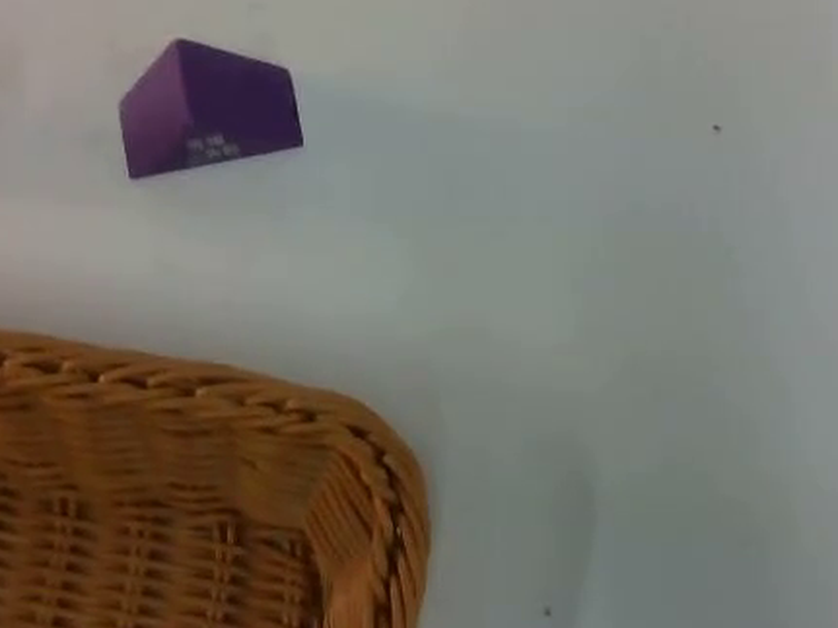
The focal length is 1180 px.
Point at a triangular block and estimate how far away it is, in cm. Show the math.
Location: (209, 109)
Edge pixels: (119, 117), (292, 83)
Size in the image = √((292 − 119)² + (117 − 83)²) = 176 px
True size ≈ 5.9 cm
Distance = focal length × true size / size in the image = 1180 × 5.9 / 176 = 39.6 cm
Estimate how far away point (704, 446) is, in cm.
36.8
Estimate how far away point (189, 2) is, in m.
0.411
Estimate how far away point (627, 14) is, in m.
0.403
